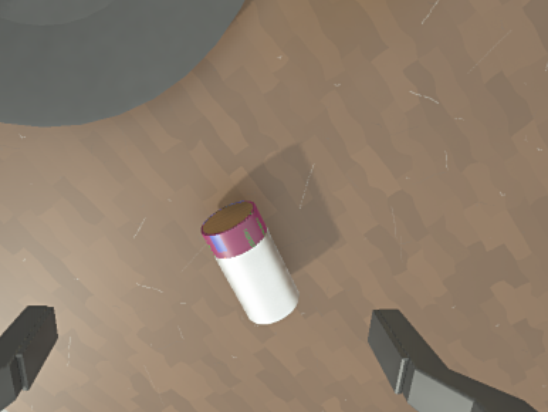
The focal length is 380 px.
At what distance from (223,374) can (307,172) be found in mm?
153

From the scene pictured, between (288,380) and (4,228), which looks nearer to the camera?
(4,228)

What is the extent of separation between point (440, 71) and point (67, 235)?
22.5 cm

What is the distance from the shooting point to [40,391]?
254 mm

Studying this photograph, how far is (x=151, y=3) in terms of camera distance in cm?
16.4

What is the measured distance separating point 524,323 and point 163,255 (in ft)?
0.773

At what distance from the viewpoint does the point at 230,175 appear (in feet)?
0.692

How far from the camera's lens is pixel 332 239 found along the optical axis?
235 mm

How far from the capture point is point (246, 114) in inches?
7.83

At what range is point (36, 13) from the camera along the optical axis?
0.162m

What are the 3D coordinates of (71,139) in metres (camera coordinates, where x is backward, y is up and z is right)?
(-0.191, 0.036, -0.111)

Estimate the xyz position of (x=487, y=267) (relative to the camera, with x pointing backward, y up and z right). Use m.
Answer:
(-0.256, -0.036, 0.127)

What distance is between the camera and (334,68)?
0.196 metres

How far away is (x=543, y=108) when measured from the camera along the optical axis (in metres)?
0.220

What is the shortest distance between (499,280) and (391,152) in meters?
0.113
